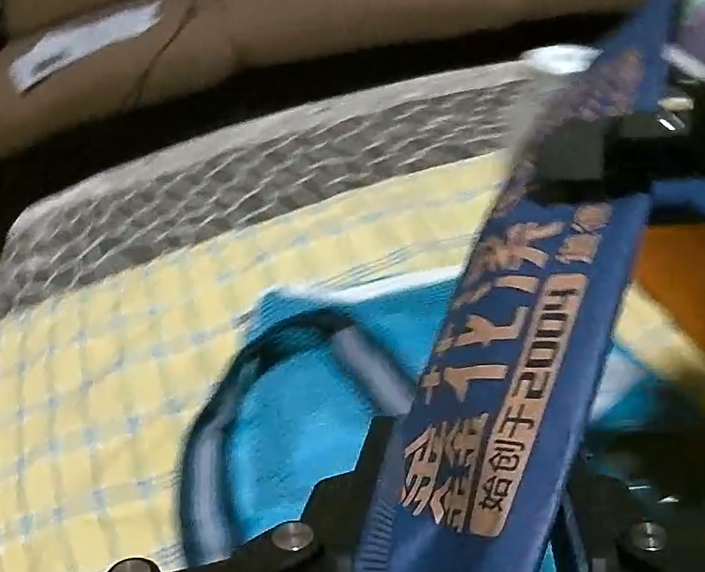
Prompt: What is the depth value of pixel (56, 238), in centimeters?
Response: Estimated at 45.9 centimeters.

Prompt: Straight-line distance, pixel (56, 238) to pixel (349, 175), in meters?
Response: Around 0.283 meters.

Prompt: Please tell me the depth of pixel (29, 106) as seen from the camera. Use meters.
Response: 0.815 meters.

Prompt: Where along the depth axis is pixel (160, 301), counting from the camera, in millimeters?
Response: Pixel (160, 301) sits about 379 millimeters away.

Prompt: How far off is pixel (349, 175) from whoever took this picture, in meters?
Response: Roughly 0.472 meters.

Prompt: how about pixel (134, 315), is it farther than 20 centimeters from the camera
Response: yes

